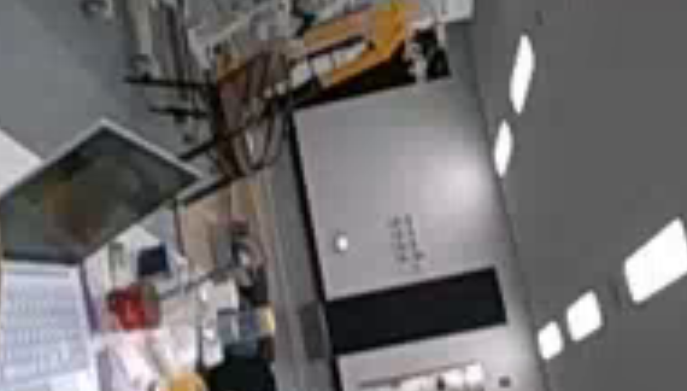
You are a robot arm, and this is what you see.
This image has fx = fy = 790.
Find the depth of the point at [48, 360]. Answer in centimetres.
94.6 centimetres
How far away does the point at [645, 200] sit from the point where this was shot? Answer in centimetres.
459.4 centimetres
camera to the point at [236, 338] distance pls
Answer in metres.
1.786 metres
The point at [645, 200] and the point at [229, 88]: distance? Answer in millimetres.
2442 millimetres
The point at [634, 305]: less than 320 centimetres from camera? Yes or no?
No
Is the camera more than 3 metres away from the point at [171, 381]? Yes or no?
No
